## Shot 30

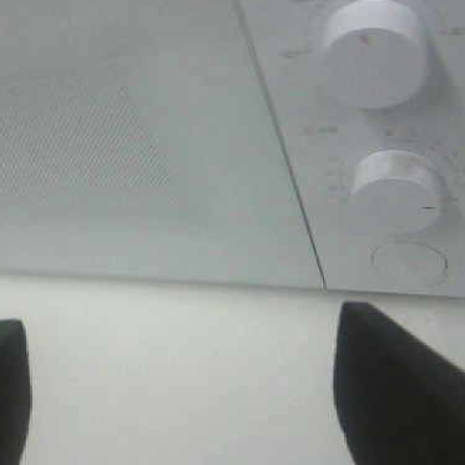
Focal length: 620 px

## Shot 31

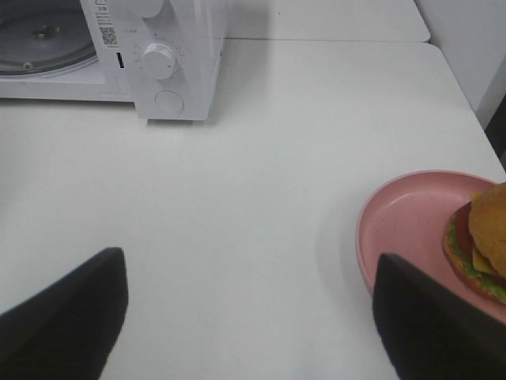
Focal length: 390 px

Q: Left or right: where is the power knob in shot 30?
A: right
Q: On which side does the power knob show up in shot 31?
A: left
